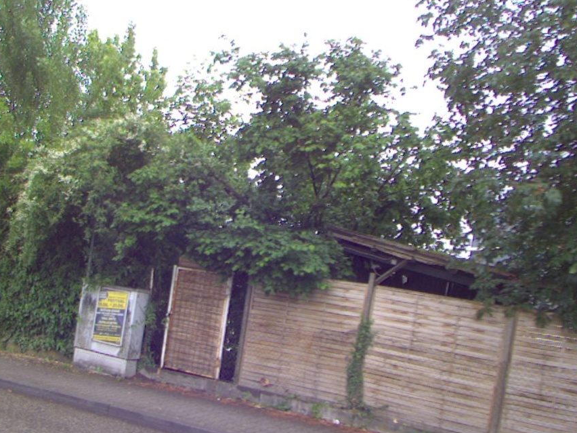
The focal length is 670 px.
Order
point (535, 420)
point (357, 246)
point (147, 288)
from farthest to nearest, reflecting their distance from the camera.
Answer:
point (357, 246) > point (147, 288) > point (535, 420)

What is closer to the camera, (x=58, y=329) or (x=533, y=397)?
(x=533, y=397)

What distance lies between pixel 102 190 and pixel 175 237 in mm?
2549

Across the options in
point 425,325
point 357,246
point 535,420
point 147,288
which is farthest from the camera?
point 357,246

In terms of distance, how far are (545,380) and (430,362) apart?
4.66 feet

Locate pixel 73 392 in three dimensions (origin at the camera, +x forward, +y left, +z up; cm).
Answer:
(879, 297, -232)

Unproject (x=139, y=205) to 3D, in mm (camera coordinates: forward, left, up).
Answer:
(10187, 2300, 165)

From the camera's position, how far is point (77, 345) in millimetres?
10877

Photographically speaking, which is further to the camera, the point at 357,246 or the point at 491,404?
the point at 357,246

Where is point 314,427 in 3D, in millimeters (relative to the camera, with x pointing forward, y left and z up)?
(8780, -346, -2700)

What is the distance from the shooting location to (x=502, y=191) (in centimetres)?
876

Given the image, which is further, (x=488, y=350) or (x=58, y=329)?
(x=58, y=329)

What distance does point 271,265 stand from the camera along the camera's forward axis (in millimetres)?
9701

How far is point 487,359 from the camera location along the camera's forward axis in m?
8.99

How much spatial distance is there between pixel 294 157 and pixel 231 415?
3934mm

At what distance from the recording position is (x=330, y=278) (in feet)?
33.4

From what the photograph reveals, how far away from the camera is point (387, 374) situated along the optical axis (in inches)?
370

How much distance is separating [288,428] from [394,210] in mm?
5470

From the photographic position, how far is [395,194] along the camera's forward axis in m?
12.3

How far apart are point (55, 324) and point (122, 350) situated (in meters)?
1.59

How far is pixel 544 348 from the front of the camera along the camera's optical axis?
8.78 metres

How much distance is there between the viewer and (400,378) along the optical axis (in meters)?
9.33

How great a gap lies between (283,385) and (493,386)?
2.93 meters
